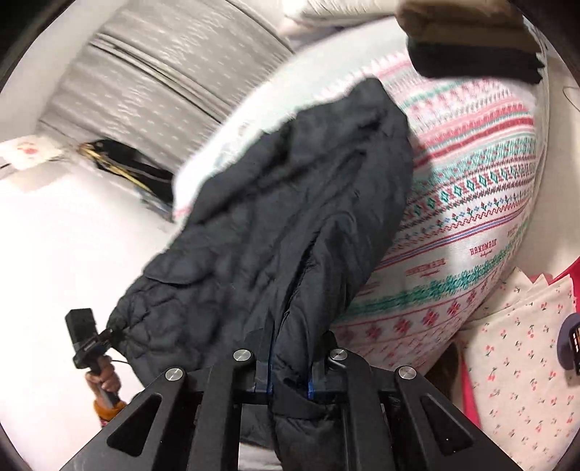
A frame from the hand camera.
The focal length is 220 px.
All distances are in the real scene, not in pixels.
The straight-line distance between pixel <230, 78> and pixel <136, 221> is 1.76 m.
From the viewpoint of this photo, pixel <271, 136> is 0.32 m away.
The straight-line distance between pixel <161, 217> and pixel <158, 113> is 1.13 m.
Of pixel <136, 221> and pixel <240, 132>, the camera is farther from pixel <136, 221>.
